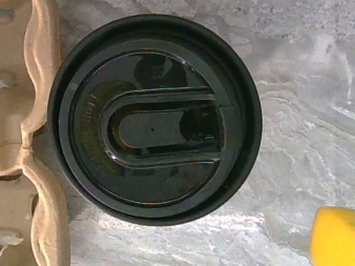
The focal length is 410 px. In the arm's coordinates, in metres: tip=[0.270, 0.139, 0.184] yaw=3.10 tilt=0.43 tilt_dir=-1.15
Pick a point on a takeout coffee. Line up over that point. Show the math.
Takeout coffee: pixel (154, 131)
Where the gripper would land: (163, 157)
Offset right in the image ≈ -0.002 m
Offset up in the image ≈ 0.010 m
Image right, in the arm's axes = (cos(yaw), sin(yaw)) = (cos(3.10), sin(3.10)) = (-0.999, 0.042)
Image up, in the arm's axes = (-sin(yaw), cos(yaw)) = (-0.042, -0.999)
Move = offset right × image right + offset up × image up = -0.002 × (-0.999, 0.042) + 0.010 × (-0.042, -0.999) = (0.002, -0.010) m
Target = tip + move = (0.270, 0.139) + (0.002, -0.010) = (0.272, 0.129) m
Distance to move = √(0.002² + (-0.010)²) = 0.010 m
Lined up already (within 0.02 m)? 0.010 < 0.02, so yes
